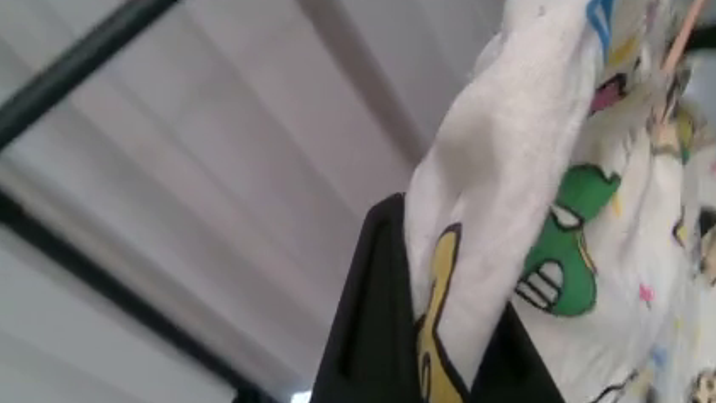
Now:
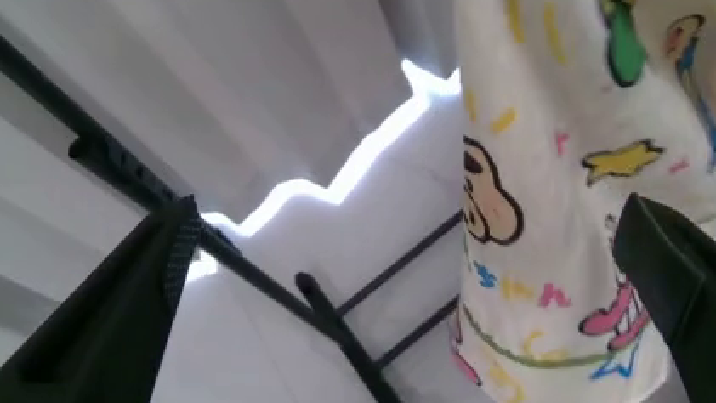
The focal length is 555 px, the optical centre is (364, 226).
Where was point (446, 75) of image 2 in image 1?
hidden
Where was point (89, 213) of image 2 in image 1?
out of view
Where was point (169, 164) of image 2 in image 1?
[283, 369]
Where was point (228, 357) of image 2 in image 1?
out of view
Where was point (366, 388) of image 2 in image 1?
out of view
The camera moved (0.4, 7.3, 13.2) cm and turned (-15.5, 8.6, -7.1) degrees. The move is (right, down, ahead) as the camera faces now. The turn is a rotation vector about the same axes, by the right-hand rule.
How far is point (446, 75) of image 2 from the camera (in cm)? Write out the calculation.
In image 1: hidden, so can't triangulate
Depth by eye ≈ 125.8 cm
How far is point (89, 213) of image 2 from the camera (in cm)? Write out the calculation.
In image 1: out of view, so can't triangulate
Depth by eye ≈ 105.6 cm
